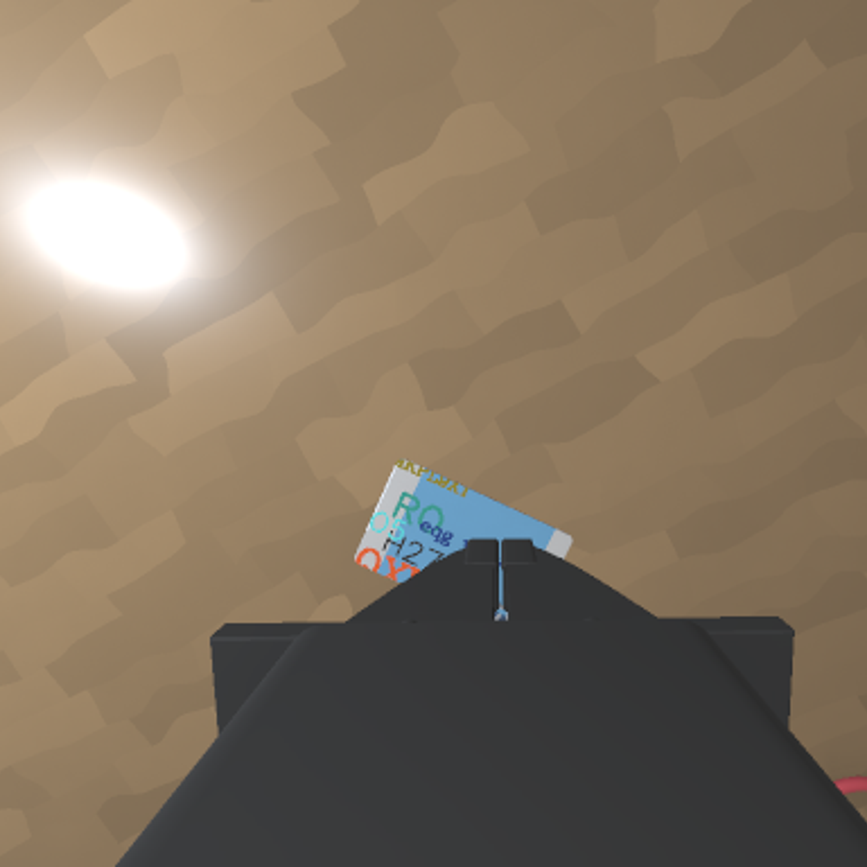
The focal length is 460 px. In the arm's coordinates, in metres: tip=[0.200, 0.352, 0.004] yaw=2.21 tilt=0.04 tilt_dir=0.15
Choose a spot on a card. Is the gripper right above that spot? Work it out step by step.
Card: at (441, 524)
Going straight down, the gripper lands at: (502, 508)
Error right in the image: about -0.027 m
Error up in the image: about -0.008 m
Image right, in the arm's axes = (cos(yaw), sin(yaw)) = (cos(2.21), sin(2.21)) = (-0.597, 0.803)
Image up, in the arm's axes = (-sin(yaw), cos(yaw)) = (-0.803, -0.597)
Move = error right * image right + error up * image up = -0.027 * (-0.597, 0.803) + (-0.008) * (-0.803, -0.597) = (0.023, -0.017) m
Goal = tip + move = (0.200, 0.352) + (0.023, -0.017) = (0.223, 0.335) m
Distance to move = sqrt(0.023^2 + (-0.017)^2) = 0.029 m
Lined up (within 0.02 m)? 0.029 >= 0.02, so no
